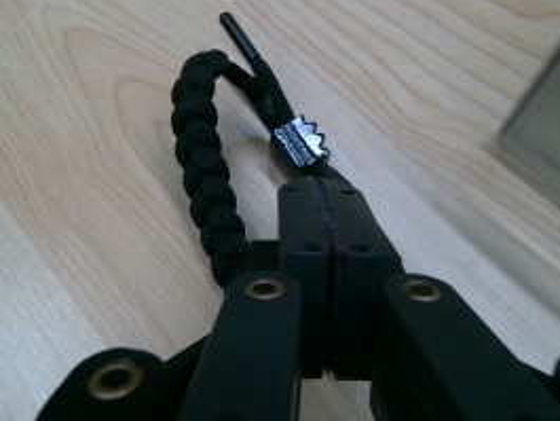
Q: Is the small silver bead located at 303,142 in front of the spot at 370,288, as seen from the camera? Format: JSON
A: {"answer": false}
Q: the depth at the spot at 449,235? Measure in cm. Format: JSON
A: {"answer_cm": 11.9}
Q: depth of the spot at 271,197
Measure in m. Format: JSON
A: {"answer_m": 0.116}
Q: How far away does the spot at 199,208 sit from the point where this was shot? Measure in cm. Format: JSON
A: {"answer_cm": 9.5}
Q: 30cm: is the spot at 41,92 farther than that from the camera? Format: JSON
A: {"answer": false}
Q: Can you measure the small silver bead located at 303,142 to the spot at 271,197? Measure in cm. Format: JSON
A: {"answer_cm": 1.8}
